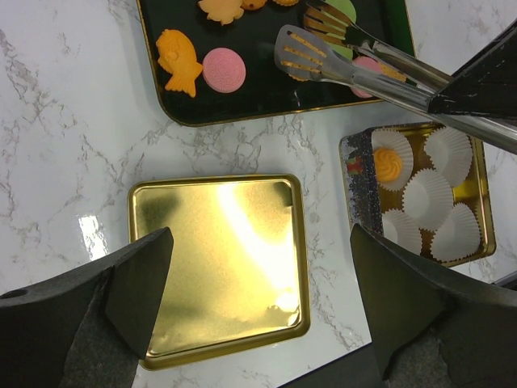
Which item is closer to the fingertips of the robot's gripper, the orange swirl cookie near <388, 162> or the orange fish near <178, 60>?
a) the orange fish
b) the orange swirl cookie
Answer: a
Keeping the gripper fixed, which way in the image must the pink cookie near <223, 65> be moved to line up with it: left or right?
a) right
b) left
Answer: a
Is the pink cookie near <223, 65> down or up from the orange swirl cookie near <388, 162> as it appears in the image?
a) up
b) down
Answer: a
